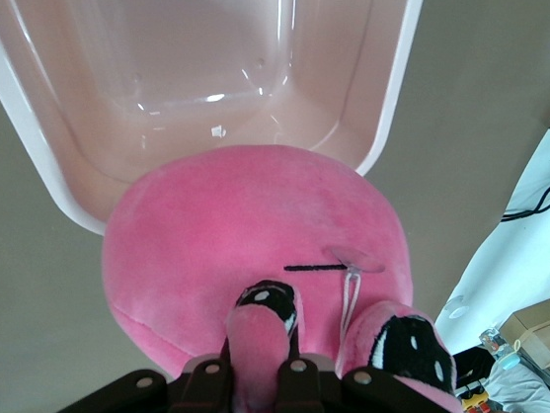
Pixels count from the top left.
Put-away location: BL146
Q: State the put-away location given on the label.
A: BL146
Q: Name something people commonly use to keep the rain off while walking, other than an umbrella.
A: A raincoat
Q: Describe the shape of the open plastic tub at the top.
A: Rectangular with rounded corners
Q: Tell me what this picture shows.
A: A round pink plush toy sits at a black gripper beside a pale pink plastic tub on a grey surface, with a white object and some clutter at the right.
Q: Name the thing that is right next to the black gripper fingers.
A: A pink plush toy
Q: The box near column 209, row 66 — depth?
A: 35.5 cm
